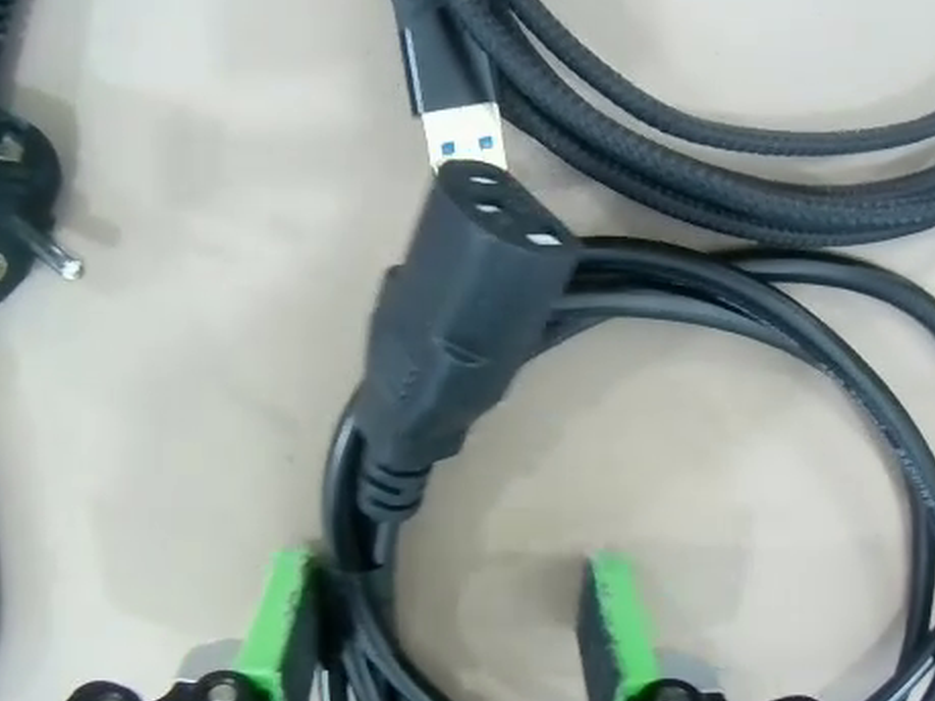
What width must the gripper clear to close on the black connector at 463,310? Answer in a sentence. For the black connector at 463,310, the width is 0.021 m.
